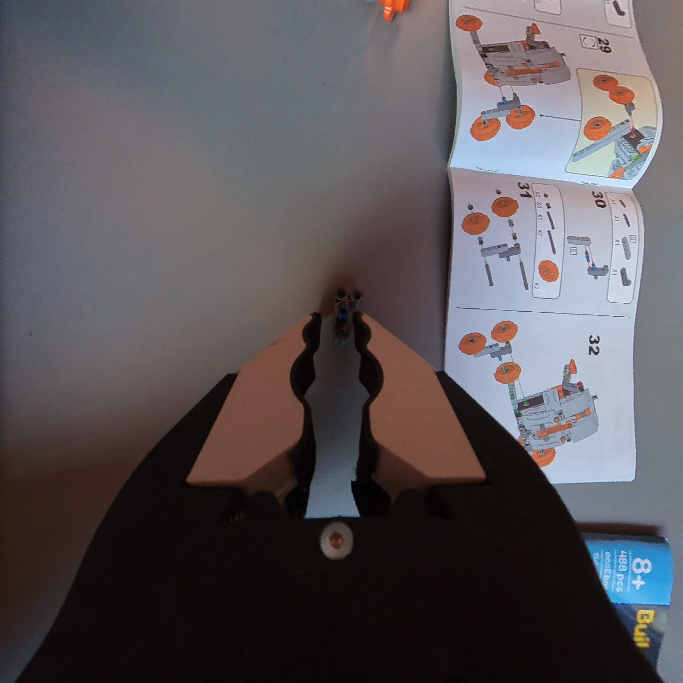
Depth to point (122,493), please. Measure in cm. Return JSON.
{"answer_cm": 6.2}
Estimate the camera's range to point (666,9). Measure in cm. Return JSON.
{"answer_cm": 19.3}
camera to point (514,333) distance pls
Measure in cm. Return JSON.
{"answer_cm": 17.0}
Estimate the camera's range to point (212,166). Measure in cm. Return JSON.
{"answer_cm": 15.3}
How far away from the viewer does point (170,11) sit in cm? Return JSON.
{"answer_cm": 15.3}
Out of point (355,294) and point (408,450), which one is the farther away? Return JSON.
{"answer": "point (355,294)"}
